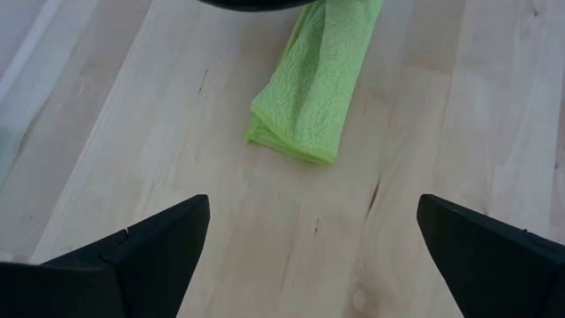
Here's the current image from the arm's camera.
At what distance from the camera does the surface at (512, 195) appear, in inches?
Around 8.8 inches.
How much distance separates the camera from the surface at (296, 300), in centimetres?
Around 19.9 centimetres.
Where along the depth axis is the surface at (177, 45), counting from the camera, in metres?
Around 0.249 metres.
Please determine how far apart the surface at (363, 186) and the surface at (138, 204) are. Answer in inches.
Around 6.7 inches.
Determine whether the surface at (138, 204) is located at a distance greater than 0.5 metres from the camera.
No.
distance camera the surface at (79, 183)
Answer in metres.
Around 0.215 metres.
